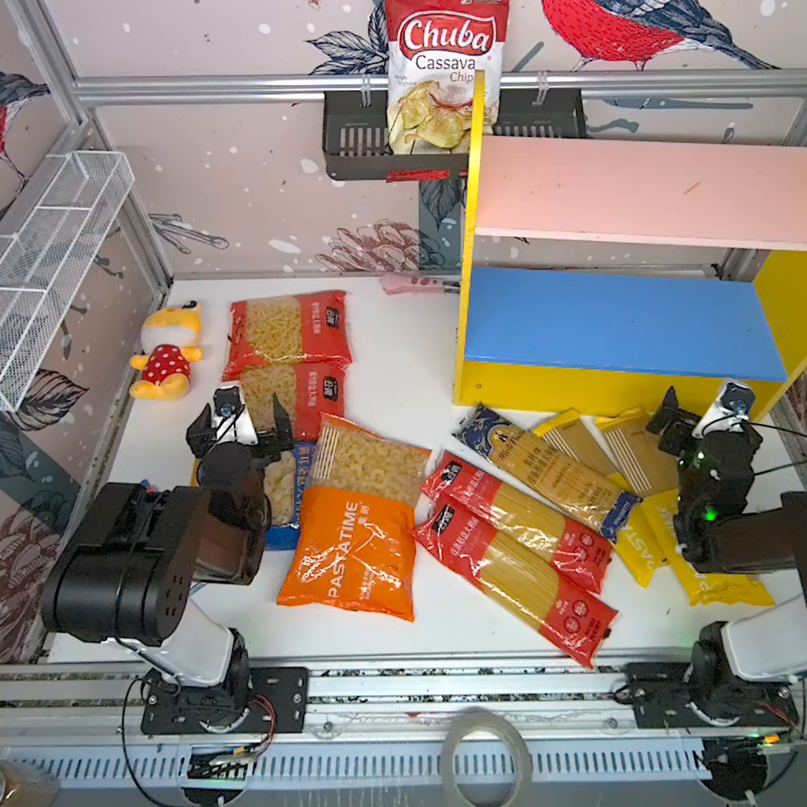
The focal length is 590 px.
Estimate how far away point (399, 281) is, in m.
1.194
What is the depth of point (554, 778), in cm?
69.6
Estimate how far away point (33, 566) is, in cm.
86.7
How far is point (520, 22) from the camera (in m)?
0.904
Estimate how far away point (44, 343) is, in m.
0.730
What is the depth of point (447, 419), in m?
1.010
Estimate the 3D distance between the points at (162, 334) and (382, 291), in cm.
41.7
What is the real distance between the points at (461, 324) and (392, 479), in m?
0.256
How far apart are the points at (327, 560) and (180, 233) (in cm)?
73.1
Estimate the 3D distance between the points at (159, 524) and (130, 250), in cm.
82.2
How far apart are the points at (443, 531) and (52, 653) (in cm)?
54.5
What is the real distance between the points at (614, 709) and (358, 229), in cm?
89.2
